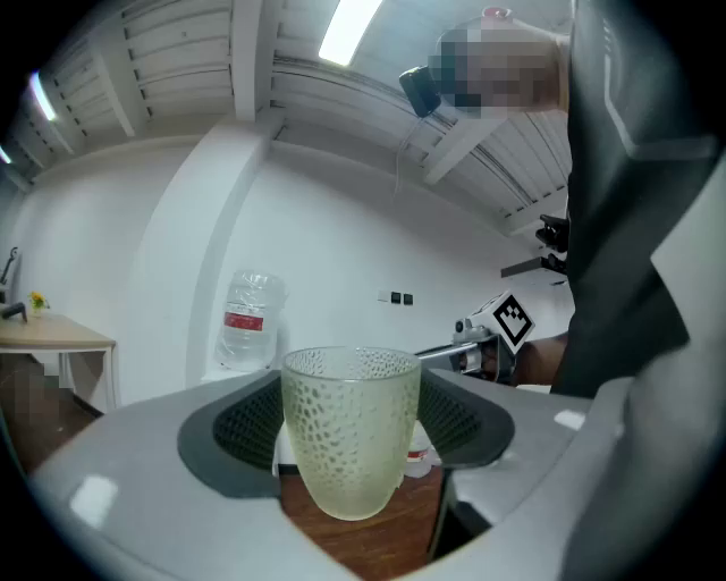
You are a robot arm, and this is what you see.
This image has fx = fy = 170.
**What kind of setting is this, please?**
An indoor room with white walls

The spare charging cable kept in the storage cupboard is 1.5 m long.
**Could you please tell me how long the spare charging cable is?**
1.5 m

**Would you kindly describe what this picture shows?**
A fisheye view shows a pale, dimpled cup between dark gripper jaws in a white-walled room, with a person in dark clothing at the right and a large plastic-wrapped water bottle behind.

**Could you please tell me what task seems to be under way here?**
A gripper seems to be grasping or moving a textured glass cup.

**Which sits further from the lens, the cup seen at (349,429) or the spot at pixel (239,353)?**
spot at pixel (239,353)

